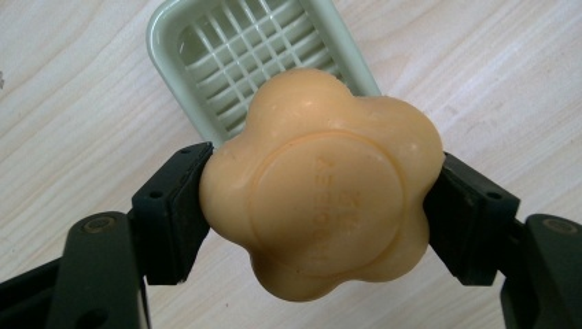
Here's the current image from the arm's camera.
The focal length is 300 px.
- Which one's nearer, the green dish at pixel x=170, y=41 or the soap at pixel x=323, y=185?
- The soap
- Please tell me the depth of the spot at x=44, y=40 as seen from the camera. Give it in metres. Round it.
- Roughly 0.17m
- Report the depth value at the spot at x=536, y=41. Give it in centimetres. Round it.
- Roughly 17cm
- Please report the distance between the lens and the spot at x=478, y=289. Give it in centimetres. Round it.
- Roughly 20cm
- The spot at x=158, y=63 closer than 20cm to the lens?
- Yes
